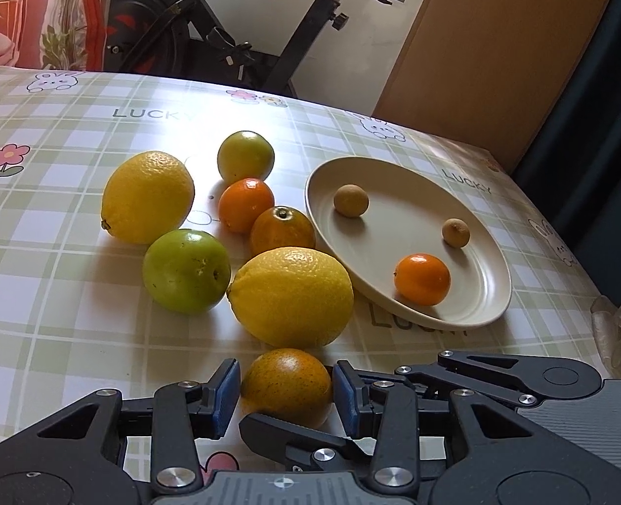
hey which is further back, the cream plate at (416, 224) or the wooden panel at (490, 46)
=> The wooden panel
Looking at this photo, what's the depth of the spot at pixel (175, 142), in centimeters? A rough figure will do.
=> 32 centimeters
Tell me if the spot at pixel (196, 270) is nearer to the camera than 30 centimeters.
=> Yes
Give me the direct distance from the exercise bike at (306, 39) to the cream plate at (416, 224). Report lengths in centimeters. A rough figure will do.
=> 82 centimeters
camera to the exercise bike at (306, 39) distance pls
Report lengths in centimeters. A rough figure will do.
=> 91 centimeters
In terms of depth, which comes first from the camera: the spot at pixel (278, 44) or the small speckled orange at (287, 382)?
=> The small speckled orange at (287, 382)
